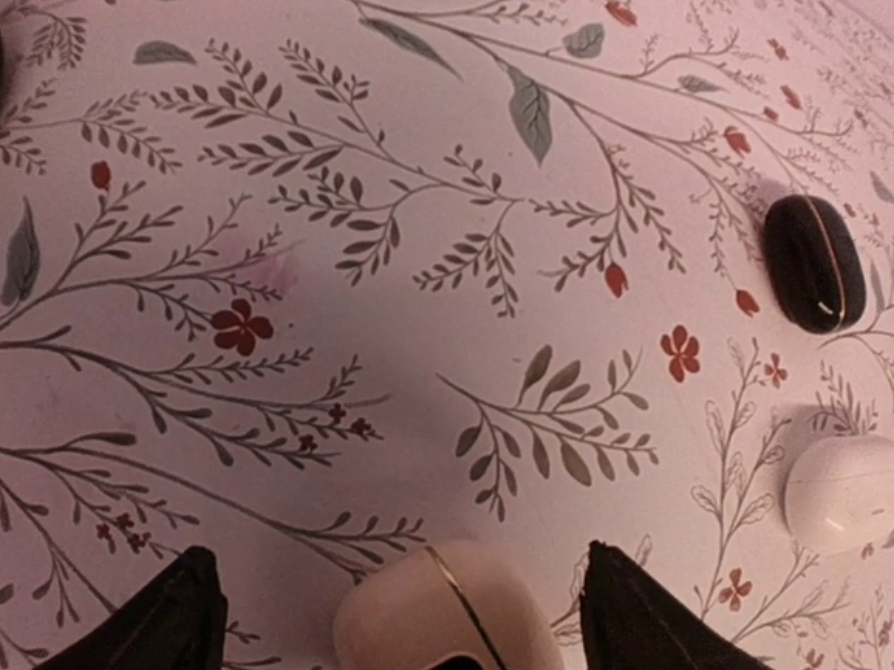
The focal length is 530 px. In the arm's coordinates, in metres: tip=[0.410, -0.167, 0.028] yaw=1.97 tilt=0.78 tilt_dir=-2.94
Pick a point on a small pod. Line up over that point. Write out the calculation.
Small pod: pixel (811, 252)
Where the gripper would land: (395, 570)
Error right in the image ≈ 0.145 m
Error up in the image ≈ 0.083 m
Image right, in the arm's axes = (cos(yaw), sin(yaw)) = (cos(1.97), sin(1.97)) = (-0.389, 0.921)
Image up, in the arm's axes = (-sin(yaw), cos(yaw)) = (-0.921, -0.389)
Move = error right · image right + error up · image up = 0.145 · (-0.389, 0.921) + 0.083 · (-0.921, -0.389) = (-0.133, 0.101) m
Target = tip + move = (0.410, -0.167) + (-0.133, 0.101) = (0.277, -0.066) m
Distance to move = √((-0.133)² + 0.101²) = 0.167 m
Lined up already (within 0.02 m)? 0.167 ≥ 0.02, so no
